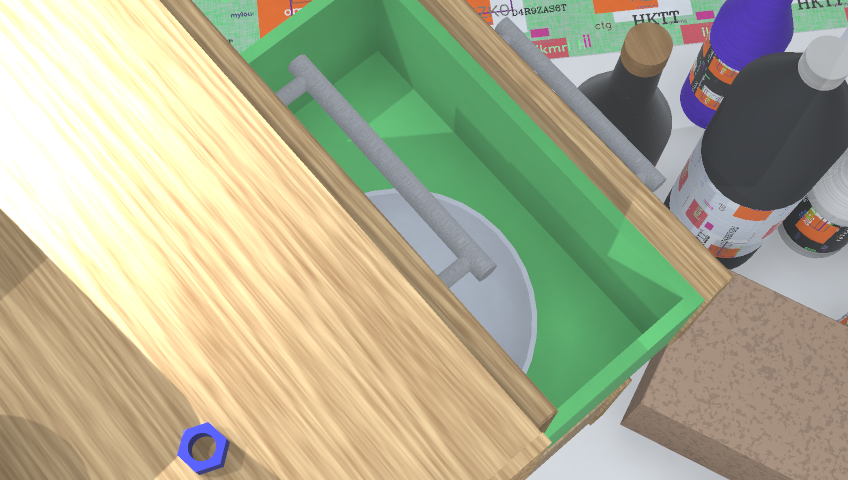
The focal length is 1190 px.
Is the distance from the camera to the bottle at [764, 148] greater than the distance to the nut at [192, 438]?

yes

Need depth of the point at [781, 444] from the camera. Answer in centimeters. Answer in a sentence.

I'd say 87.0 cm.

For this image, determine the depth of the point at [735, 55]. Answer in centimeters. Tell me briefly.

Looks like 92.6 cm.

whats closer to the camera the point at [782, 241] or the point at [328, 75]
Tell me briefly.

Should be the point at [328, 75].

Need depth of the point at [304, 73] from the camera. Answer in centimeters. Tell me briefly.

Depth: 55.7 cm.

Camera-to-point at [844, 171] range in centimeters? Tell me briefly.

Close to 91.0 cm.

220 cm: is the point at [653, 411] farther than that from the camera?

no

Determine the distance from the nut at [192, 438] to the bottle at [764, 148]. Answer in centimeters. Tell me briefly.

Around 48.8 cm, point to point.

